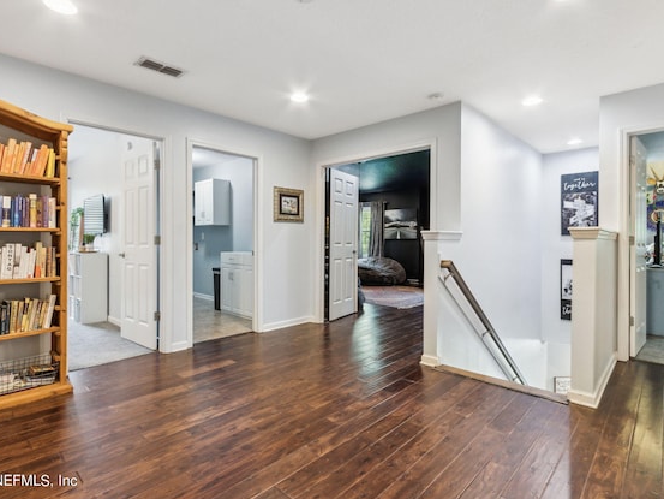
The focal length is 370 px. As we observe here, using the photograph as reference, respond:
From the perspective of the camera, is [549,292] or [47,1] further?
[549,292]

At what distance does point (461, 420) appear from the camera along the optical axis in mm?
2316

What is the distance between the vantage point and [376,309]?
602 centimetres

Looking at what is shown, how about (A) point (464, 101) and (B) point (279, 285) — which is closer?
(A) point (464, 101)

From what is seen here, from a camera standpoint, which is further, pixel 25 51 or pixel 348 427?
pixel 25 51

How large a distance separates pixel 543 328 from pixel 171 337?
5.52m

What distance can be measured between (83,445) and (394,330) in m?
3.40

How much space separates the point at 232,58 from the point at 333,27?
0.87 m

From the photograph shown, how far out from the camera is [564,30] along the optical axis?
242 centimetres

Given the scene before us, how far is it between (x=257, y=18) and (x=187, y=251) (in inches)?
92.1

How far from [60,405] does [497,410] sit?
9.55 ft

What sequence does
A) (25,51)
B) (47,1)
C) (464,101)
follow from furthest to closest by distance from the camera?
(464,101) > (25,51) > (47,1)

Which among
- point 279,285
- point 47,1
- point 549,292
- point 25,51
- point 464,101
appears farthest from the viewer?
point 549,292

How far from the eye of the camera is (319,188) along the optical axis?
504 centimetres

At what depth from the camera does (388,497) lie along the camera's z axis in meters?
1.62

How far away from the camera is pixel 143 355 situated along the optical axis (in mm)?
3576

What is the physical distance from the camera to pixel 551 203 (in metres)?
5.86

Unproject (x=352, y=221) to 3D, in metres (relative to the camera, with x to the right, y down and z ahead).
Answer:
(0.31, -0.42, 5.61)

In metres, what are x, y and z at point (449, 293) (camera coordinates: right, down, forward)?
(1.14, 0.43, 3.61)

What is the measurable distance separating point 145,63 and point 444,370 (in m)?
3.47

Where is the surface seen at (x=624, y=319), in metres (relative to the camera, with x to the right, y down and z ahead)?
(2.72, 0.65, 3.46)

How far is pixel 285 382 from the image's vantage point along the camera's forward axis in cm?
291

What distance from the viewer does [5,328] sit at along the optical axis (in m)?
2.55
